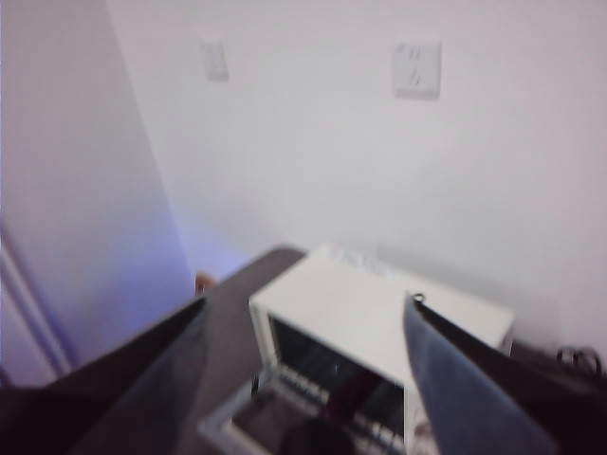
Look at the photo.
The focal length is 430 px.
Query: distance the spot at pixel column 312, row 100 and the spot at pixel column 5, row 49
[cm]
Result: 85.5 cm
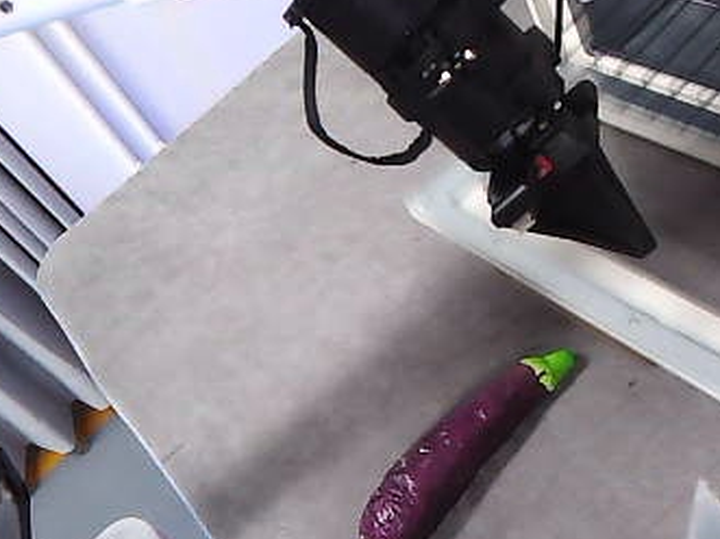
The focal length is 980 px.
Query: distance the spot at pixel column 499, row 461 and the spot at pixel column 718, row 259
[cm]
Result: 18.4 cm
